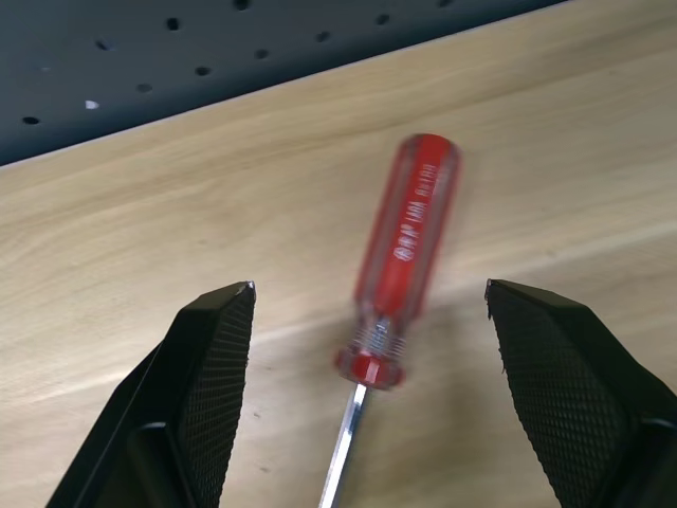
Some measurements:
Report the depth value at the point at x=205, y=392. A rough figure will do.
7 cm

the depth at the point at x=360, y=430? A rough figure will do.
14 cm

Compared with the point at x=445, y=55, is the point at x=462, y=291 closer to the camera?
Yes

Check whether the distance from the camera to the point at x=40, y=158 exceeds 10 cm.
Yes

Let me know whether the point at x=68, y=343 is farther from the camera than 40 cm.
No

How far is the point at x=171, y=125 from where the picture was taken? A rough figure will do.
19 cm

